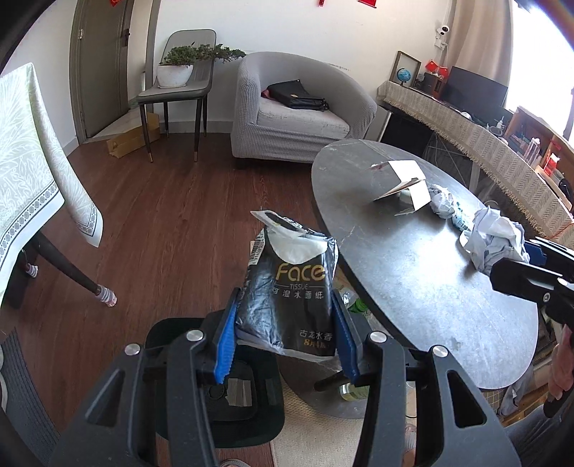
Query: Is the spot at pixel [397, 120] more in the foreground than the black tissue pack at [291, 287]?
[A] No
[B] Yes
Result: [A]
Query: The black bin at [215, 392] is how far from the camera?
[A] 160.8 centimeters
[B] 45.1 centimeters
[C] 23.9 centimeters
[D] 85.2 centimeters
Result: [B]
Query: Quick check: how far is the dark oval worktop at [413, 287] from the black tissue pack at [291, 287]?
[A] 11.7 centimeters
[B] 4.8 centimeters
[C] 7.5 centimeters
Result: [A]
Query: what is distance of the spot at pixel [363, 63] to the camera
[A] 118.5 centimeters
[B] 201.2 centimeters
Result: [A]
